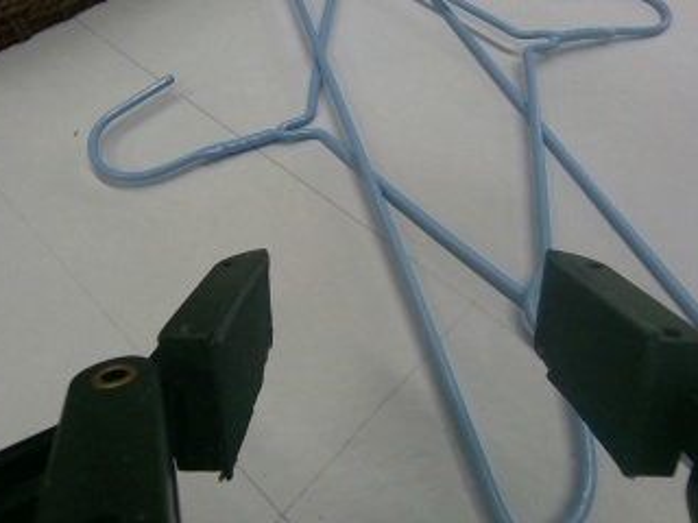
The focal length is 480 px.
- I'd like the distance from the camera to the spot at 332,92. Answer in cm. Round it.
- About 23 centimeters from the camera.
- Range to the spot at 273,116, in cm? Round it.
- I'd say 23 centimeters.
- depth of the spot at 555,391
Answer in cm. Round it.
- That's 15 centimeters.
- What's the camera's distance to the spot at 171,399, in cm? Round it.
- Approximately 7 centimeters.
- In this picture, how far from the camera is the spot at 428,347, in cm? Round it.
- The depth is 16 centimeters.
- What's the z-distance of the spot at 147,171 from the camera, in cm? Round it.
- Estimated at 21 centimeters.
- How far away from the viewer does the spot at 428,253 sit, in cm? Round it.
- Around 18 centimeters.
- Tell me the distance between the spot at 147,171 and the spot at 273,116. Answer in cm. Round it.
- I get 6 centimeters.
